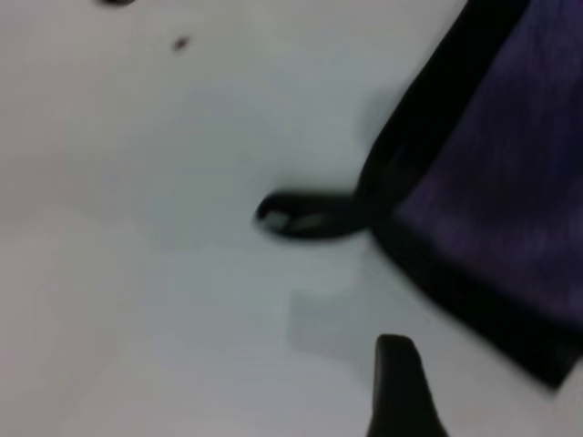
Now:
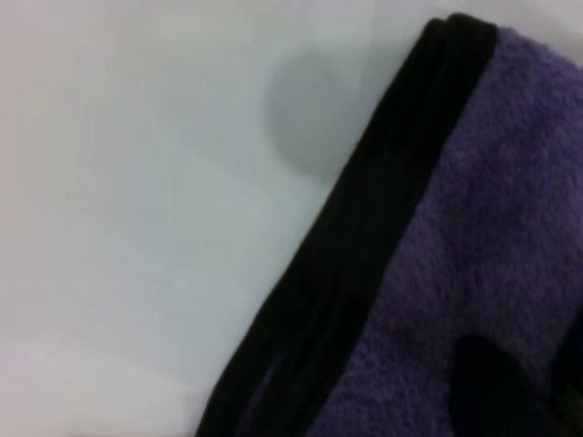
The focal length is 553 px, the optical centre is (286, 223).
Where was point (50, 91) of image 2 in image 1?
out of view
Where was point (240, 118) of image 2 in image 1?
out of view
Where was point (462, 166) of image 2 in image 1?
out of view
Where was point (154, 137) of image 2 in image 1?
out of view
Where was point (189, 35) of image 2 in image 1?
out of view
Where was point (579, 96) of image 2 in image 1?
out of view
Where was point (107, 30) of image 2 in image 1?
out of view
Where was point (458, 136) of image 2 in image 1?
out of view
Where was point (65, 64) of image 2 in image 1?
out of view
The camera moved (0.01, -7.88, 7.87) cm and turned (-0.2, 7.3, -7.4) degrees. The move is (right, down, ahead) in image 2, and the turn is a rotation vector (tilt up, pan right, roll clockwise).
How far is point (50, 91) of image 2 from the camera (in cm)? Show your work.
In image 1: out of view, so can't triangulate
Depth ≈ 12.5 cm
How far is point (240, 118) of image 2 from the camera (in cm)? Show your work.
In image 1: out of view, so can't triangulate
Depth ≈ 12.5 cm
